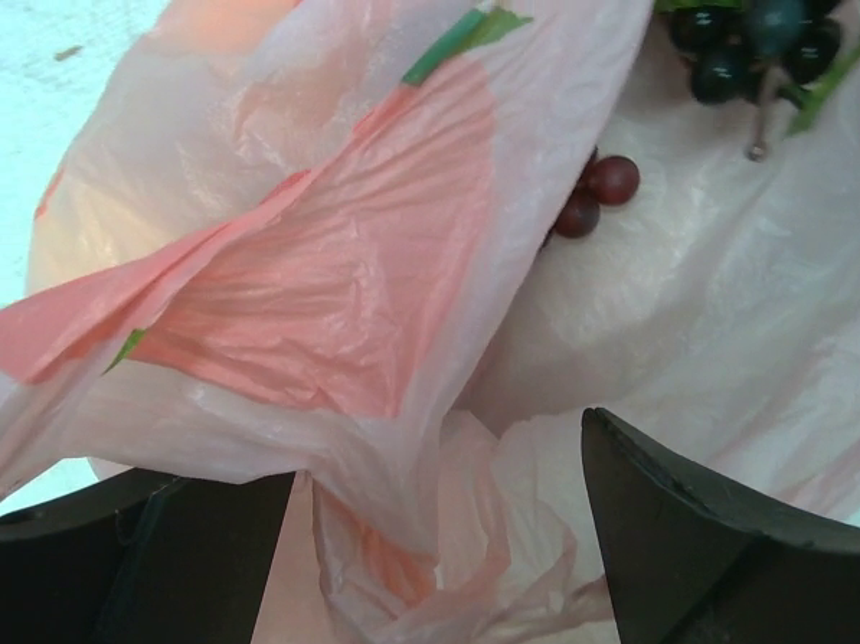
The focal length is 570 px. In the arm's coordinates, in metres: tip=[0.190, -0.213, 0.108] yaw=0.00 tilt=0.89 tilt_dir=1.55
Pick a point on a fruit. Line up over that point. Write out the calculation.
Fruit: pixel (612, 180)
Spot straight below the gripper: (442, 394)
Gap right in the image ~ 0.064 m
Gap up in the image ~ 0.084 m
Image right, in the arm's axes = (cos(yaw), sin(yaw)) = (cos(0.00), sin(0.00)) = (1.000, 0.000)
Image up, in the arm's axes = (-sin(yaw), cos(yaw)) = (0.000, 1.000)
Move = gap right * image right + gap up * image up = 0.064 * (1.000, 0.000) + 0.084 * (0.000, 1.000) = (0.064, 0.084) m
Goal = tip + move = (0.190, -0.213) + (0.064, 0.084) = (0.254, -0.129) m
Length of the move = sqrt(0.064**2 + 0.084**2) = 0.106 m
Lined up already (within 0.02 m)? 0.106 >= 0.02, so no
